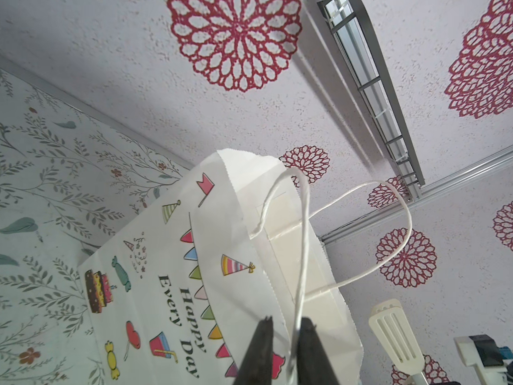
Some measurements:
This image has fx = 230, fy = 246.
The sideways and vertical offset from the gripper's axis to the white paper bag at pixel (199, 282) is 65 mm to the left and 48 mm down.
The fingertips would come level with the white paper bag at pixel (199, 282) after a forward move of 75 mm.
